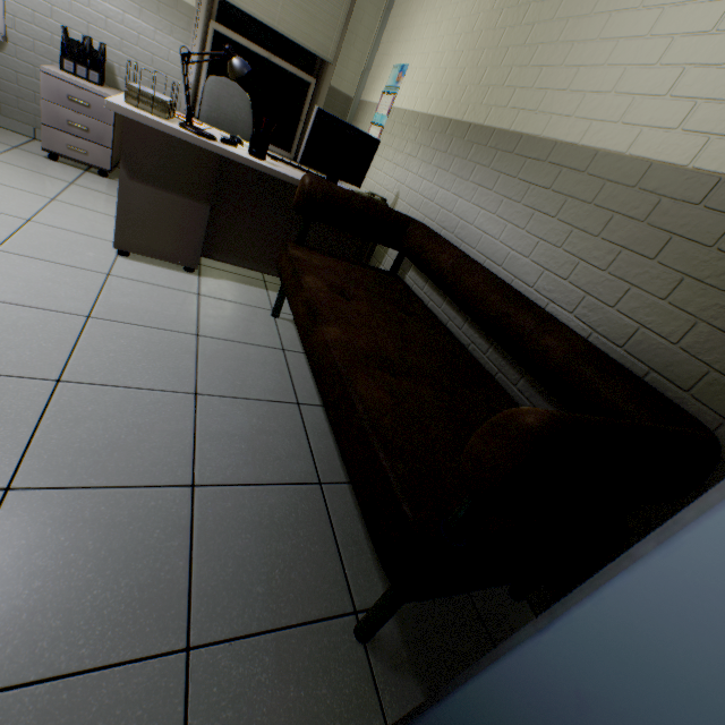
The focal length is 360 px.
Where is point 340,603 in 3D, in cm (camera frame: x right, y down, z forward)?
(-7, 79, 119)

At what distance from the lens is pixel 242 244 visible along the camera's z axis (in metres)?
2.61

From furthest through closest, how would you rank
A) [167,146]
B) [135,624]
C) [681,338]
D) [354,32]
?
[354,32] > [167,146] > [681,338] > [135,624]

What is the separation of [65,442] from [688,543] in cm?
163

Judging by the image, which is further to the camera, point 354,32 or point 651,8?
point 354,32

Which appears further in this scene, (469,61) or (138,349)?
(469,61)

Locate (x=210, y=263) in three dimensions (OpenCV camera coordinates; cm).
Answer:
(-121, -79, 287)

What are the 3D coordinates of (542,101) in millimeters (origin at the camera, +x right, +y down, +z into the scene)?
(906, -1318, 1829)

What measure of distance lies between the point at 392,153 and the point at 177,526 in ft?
10.3

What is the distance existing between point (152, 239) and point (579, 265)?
2.48 m

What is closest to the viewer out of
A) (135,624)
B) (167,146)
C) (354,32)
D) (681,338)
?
(135,624)

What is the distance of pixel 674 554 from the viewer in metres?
0.46

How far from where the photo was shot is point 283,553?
125 cm

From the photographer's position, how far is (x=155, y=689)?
2.82 ft

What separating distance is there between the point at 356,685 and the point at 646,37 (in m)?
2.51

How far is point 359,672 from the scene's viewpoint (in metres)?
1.06

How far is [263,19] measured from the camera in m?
3.47

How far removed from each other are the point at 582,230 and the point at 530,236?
26 centimetres

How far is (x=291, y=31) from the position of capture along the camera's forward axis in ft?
11.8

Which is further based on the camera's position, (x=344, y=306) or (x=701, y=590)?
(x=344, y=306)

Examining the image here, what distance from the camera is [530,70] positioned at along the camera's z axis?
1.92m

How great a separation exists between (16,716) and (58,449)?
0.71m

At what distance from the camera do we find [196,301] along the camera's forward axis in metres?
2.33
